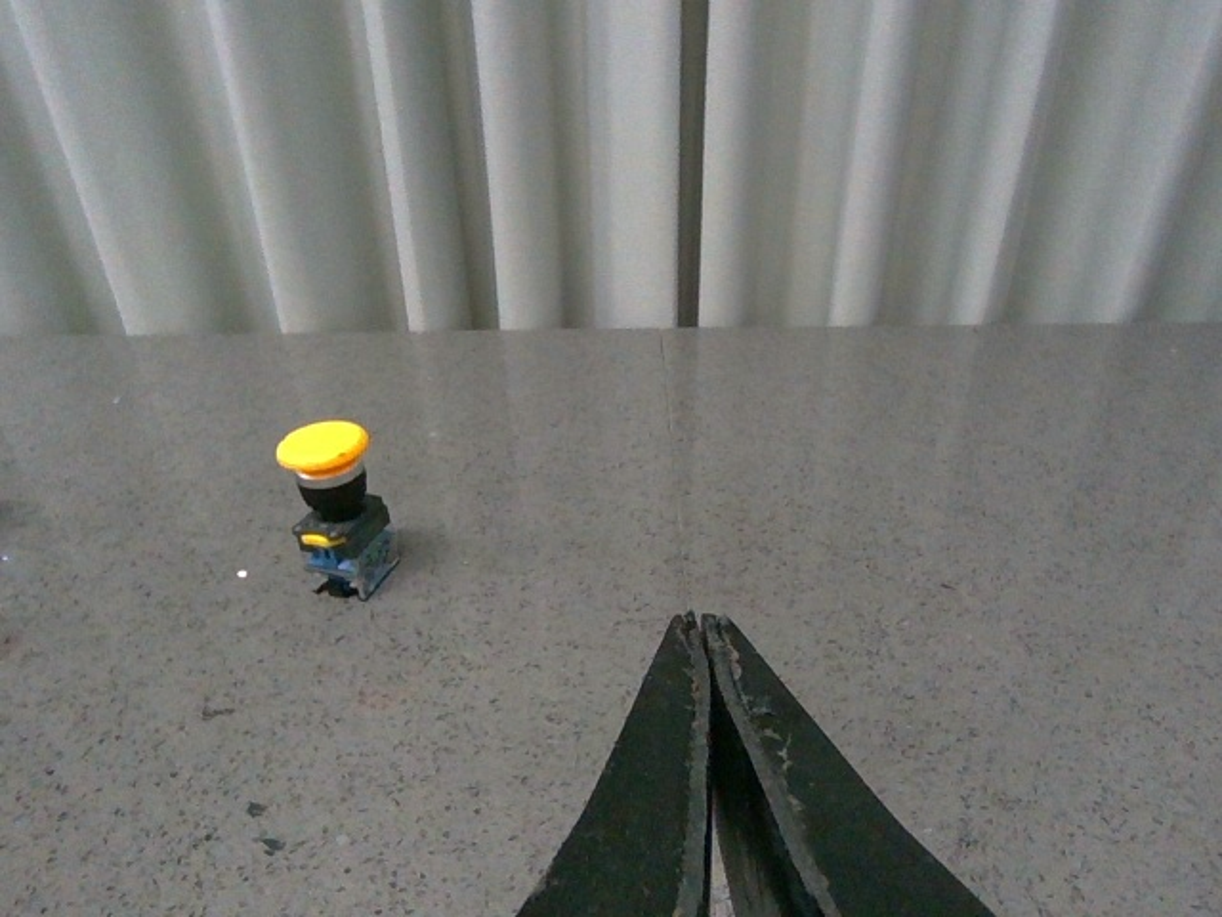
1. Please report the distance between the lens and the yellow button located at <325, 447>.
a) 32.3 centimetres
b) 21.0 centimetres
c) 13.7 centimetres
a
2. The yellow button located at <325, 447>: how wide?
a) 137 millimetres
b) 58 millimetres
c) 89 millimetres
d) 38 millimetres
d
